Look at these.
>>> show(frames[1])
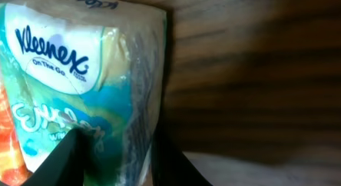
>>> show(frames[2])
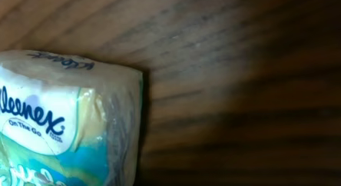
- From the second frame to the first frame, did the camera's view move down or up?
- Down.
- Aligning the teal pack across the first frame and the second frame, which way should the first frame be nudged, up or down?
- Down.
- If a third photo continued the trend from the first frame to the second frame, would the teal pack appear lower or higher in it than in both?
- Lower.
